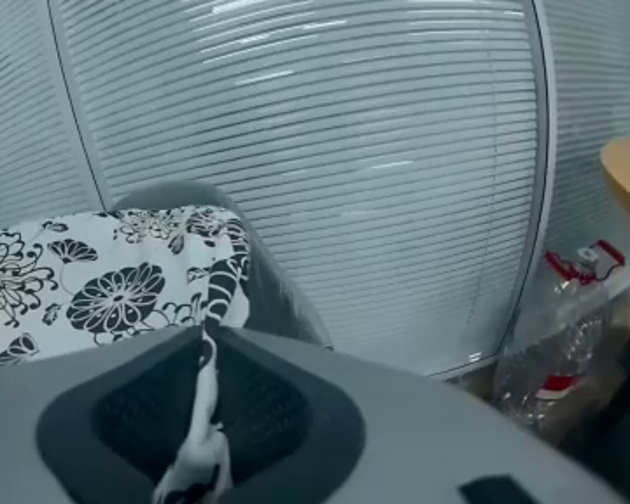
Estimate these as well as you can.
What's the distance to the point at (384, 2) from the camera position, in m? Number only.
0.358

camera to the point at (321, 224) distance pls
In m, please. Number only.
0.544

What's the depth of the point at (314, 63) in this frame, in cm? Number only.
39.8

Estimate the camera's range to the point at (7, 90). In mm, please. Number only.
245

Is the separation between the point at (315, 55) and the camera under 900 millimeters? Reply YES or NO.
YES

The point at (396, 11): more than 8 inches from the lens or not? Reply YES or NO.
YES

